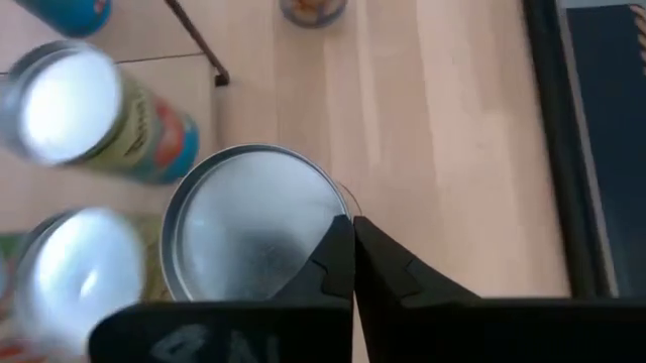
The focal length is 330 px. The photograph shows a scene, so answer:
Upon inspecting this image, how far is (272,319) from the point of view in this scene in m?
0.034

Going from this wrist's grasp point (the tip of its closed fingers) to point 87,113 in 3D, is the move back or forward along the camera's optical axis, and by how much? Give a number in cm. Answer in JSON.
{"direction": "forward", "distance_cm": 6.2}

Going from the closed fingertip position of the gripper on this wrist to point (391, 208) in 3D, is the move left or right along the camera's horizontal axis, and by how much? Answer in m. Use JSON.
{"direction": "right", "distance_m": 0.052}

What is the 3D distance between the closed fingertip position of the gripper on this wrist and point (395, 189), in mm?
197

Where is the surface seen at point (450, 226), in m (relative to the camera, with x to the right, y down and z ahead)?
(0.114, 0.040, 0.290)

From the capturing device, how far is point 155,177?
23.6cm

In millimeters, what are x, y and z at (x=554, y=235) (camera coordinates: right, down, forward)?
(203, 47, 284)

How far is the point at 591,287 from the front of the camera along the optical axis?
0.265m

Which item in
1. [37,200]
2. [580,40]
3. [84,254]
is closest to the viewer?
[84,254]

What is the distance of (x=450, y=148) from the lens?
301 millimetres

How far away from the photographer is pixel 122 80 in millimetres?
176

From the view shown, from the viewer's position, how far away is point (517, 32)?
31.3cm

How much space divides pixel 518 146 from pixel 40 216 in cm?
41.2

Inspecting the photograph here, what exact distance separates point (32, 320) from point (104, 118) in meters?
0.103

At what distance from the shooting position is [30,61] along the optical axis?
0.178 meters

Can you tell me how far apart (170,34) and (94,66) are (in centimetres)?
18.4

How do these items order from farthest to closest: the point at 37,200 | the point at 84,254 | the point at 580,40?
the point at 580,40
the point at 37,200
the point at 84,254

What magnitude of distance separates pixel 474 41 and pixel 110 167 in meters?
0.323

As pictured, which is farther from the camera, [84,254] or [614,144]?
[614,144]

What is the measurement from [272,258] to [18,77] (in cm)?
17.8

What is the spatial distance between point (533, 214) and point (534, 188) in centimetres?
2.3

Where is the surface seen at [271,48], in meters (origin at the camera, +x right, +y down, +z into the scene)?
(-0.050, -0.130, 0.325)

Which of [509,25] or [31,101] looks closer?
[31,101]

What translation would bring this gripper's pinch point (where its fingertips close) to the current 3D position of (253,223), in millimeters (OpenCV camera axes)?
(-36, -3, 14)

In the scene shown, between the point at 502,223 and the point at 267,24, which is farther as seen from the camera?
the point at 267,24

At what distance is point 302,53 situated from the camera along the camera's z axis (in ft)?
1.058

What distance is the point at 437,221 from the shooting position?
0.292 metres
